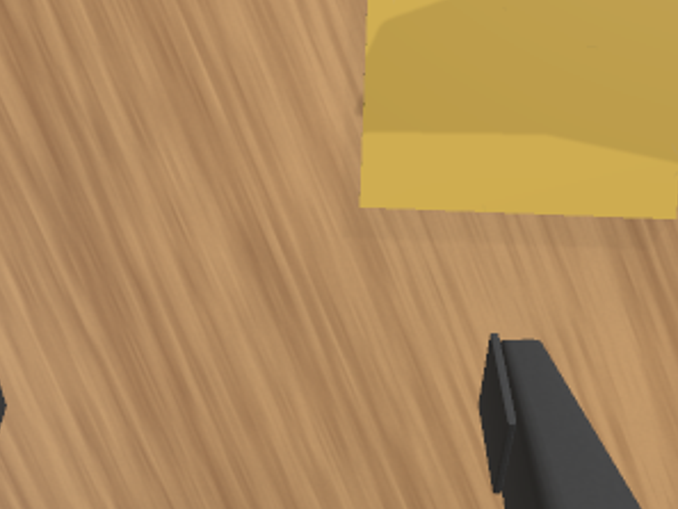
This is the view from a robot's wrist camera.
Input: Tell me how far into the scene pixel [19, 165] sits, measured from the camera. Reply in plain English.
Output: It's 0.181 metres away.
Input: How far does pixel [99, 286] lie from the point of view of this shot? Reply in plain English.
Output: I'd say 0.187 metres.
Input: Estimate the camera's range to the tile @ [528, 49]. Reply in plain English.
Output: The depth is 0.171 metres.
Input: how far is pixel [19, 165] from the tile @ [528, 49] in real life
Reply in plain English.
Output: That's roughly 0.098 metres.
Input: depth of pixel [277, 338]
Reply in plain English.
Output: It's roughly 0.188 metres from the lens.
Input: What's the camera depth reading for pixel [517, 46]? Reply in plain English.
Output: 0.171 metres.
Input: Length of the straight line joining pixel [517, 46] and pixel [99, 286]? Reply in plain English.
Output: My estimate is 0.092 metres.
